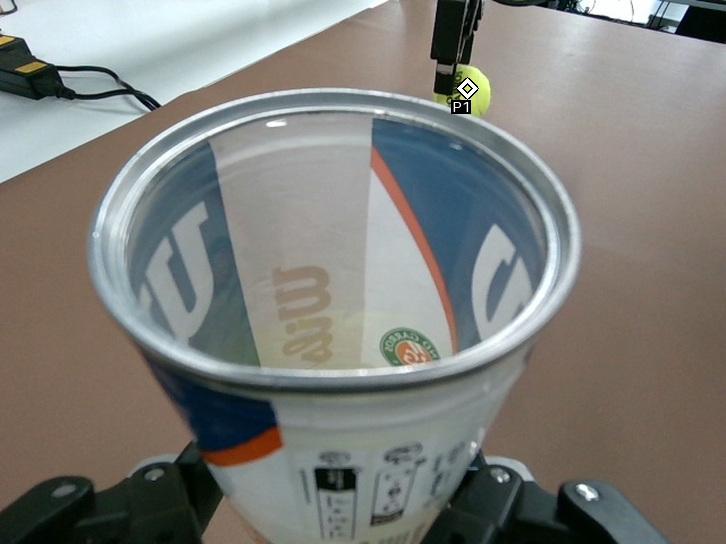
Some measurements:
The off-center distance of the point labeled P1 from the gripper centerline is 0.123 metres right.
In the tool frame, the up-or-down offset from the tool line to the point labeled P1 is 0.243 metres up.
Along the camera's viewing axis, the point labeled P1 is 0.490 metres out.
